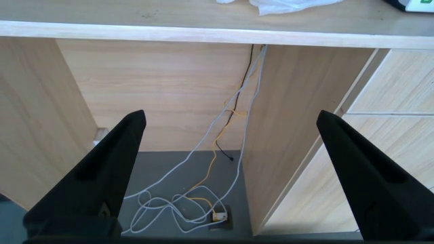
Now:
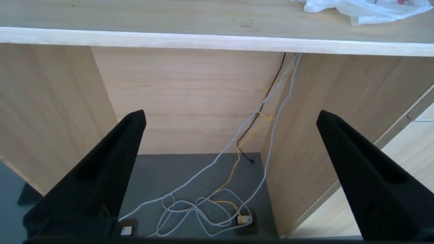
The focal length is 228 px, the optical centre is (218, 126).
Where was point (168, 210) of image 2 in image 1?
[143, 207]
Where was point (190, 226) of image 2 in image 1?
[165, 223]
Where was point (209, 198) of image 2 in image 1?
[185, 195]
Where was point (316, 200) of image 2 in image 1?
[278, 196]
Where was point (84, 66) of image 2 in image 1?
[48, 62]
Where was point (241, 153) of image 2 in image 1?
[220, 151]
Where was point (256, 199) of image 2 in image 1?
[233, 196]
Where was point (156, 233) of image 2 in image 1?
[130, 230]
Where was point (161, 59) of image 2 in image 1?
[129, 55]
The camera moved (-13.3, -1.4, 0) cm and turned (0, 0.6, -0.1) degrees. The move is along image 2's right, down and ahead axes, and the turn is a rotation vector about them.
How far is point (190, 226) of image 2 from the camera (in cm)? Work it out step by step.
Same point in image 1: (165, 223)
Lens distortion: small
Without the rotation = (165, 223) rotated by (0, -0.6, 0.1) degrees = (162, 223)
Parallax in x = 162 - 190 = -28 px
Pixels from centre = 162 - 218 = -56 px
Depth = (focal length × move right - pixels from centre × move ahead) / parallax = (228 × (-13.3) - (-56) × 0) / (-28) = (-3032.4 - 0) / (-28) = -3032.4 / (-28) = 108.3 cm
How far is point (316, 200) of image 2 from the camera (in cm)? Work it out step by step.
Same point in image 1: (278, 196)
Lens distortion: small
Without the rotation = (278, 196) rotated by (0, -0.6, 0.1) degrees = (275, 196)
Parallax in x = 275 - 316 = -41 px
Pixels from centre = 275 - 218 = 57 px
Depth = (focal length × move right - pixels from centre × move ahead) / parallax = (228 × (-13.3) - 57 × 0) / (-41) = (-3032.4 - 0) / (-41) = -3032.4 / (-41) = 74.0 cm
